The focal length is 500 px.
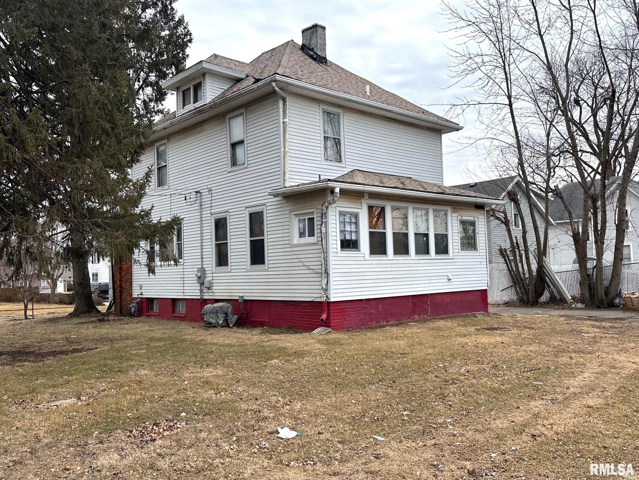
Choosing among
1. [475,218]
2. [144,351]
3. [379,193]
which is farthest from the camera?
[475,218]

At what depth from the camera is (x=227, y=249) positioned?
14242mm

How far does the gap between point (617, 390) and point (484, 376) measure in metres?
1.54

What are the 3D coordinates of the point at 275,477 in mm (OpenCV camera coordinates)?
(-334, 1804, 3842)

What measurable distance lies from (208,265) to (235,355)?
20.8 feet

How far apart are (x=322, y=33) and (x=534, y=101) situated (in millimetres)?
7822

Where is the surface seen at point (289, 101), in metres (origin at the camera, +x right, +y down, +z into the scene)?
(-0.74, -3.45, 12.57)

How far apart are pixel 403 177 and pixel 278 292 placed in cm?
522

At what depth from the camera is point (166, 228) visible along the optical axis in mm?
11109

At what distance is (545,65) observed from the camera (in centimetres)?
1723

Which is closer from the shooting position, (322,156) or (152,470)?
(152,470)

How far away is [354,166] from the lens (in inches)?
546

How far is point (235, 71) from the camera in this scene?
15.1m

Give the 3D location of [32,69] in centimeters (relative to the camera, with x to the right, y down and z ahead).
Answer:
(-526, -313, 926)

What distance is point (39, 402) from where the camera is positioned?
6043 millimetres

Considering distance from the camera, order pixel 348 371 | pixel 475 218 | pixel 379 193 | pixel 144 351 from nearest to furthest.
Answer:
pixel 348 371, pixel 144 351, pixel 379 193, pixel 475 218

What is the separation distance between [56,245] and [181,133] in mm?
6829

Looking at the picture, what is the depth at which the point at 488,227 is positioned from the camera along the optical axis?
1038 inches

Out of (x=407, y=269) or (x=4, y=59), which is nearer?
(x=4, y=59)

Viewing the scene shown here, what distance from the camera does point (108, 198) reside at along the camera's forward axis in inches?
374

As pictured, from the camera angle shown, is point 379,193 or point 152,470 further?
point 379,193

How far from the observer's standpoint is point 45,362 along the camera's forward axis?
8.72 m

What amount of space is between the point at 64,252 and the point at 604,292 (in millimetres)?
15609
